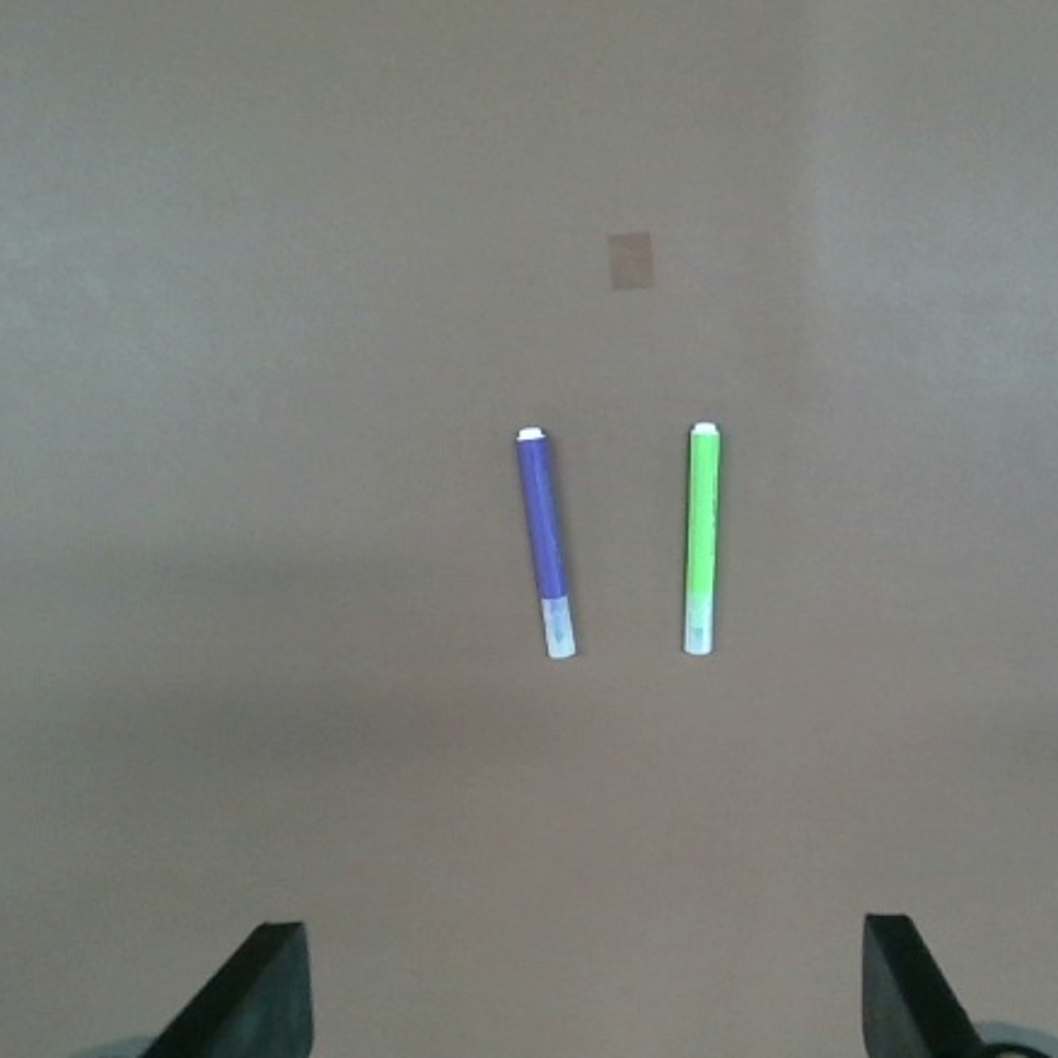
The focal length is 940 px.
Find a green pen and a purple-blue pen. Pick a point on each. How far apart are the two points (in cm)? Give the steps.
Green pen: pixel (704, 438), depth ~ 52.6 cm
Purple-blue pen: pixel (532, 445), depth ~ 52.6 cm
Offset across the image ~ 9.6 cm
Depth offset = 52.6 - 52.6 = 0.0 cm
Total distance = sqrt(offset across the image**2 + depth offset**2) = sqrt(9.6**2 + 0.0**2) = 9.6 cm
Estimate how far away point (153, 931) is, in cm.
58.4
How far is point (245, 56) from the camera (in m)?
0.496
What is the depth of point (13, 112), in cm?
50.0
